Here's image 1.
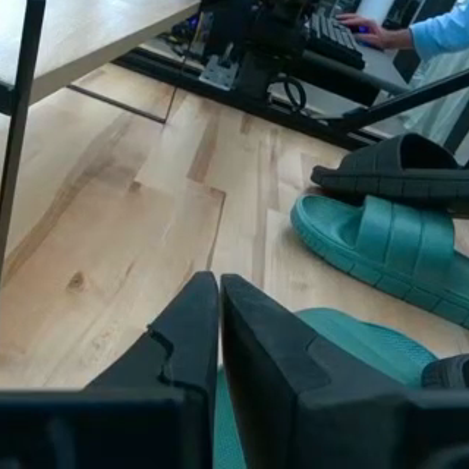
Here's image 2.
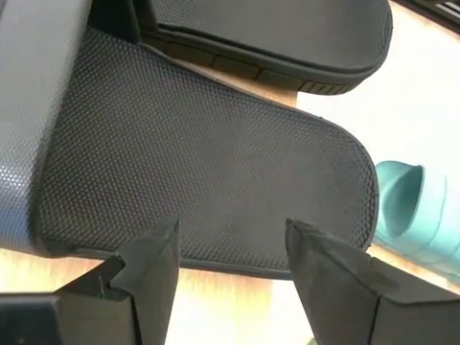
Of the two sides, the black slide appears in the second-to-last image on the right.
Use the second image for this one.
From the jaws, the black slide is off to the right as seen in the photo.
